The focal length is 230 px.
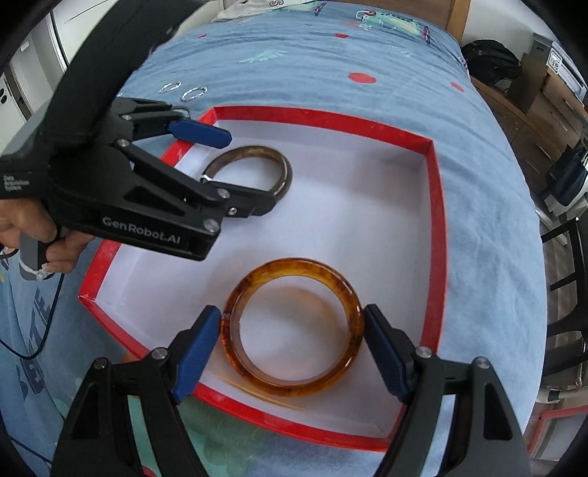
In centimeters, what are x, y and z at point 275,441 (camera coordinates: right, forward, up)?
(-0.8, 8.9, -10.6)

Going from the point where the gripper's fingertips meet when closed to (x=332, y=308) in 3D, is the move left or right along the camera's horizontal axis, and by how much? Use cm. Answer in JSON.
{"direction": "right", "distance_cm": 2.3}

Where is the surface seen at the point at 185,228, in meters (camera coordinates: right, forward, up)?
(-0.040, 0.078, 0.007)

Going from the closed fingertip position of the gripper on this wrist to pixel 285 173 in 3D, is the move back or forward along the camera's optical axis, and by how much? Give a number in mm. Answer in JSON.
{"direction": "forward", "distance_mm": 32}

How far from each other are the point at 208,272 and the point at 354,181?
0.420ft

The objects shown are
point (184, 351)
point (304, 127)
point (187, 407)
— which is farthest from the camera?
point (304, 127)

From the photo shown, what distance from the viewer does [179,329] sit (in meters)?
0.12

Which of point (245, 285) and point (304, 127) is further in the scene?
point (304, 127)

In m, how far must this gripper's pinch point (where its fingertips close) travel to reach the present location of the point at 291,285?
0.01

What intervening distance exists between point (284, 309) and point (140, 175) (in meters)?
0.10

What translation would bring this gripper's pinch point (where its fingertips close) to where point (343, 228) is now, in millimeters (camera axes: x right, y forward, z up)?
(35, 21, 49)

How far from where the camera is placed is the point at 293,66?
0.28m

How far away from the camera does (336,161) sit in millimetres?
177

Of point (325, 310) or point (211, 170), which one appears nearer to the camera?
point (325, 310)

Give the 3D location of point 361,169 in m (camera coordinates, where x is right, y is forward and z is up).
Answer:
(0.058, 0.172, 0.064)

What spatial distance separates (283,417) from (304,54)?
52.2 cm

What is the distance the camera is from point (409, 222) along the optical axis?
0.481 ft

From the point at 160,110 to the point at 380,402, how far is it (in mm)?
250

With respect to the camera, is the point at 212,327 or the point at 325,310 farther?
the point at 325,310

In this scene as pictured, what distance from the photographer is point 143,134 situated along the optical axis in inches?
4.58

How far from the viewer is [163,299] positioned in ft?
0.44

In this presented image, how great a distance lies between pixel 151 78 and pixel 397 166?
535 millimetres

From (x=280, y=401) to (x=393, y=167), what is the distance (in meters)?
0.19

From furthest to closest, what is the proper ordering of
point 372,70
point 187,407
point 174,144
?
point 372,70, point 174,144, point 187,407

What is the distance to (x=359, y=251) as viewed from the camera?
142 mm

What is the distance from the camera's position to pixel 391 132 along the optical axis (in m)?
0.15

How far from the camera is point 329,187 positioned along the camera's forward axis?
0.545 ft
